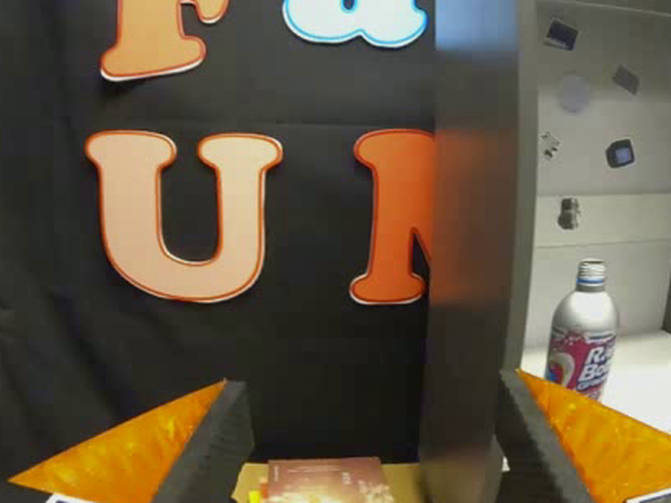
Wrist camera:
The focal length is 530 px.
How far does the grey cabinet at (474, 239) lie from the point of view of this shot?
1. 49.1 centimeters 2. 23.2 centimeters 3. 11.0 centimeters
1. 49.1 centimeters

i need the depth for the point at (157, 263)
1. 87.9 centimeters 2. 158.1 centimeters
1. 87.9 centimeters

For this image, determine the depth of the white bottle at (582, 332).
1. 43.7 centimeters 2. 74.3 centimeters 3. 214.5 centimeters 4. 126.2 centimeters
1. 43.7 centimeters

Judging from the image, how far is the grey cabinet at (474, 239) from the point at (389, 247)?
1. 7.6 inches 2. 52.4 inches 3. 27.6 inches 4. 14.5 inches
4. 14.5 inches

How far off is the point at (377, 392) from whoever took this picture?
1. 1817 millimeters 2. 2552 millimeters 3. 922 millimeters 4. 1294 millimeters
3. 922 millimeters

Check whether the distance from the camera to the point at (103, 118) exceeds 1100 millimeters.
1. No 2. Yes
1. No

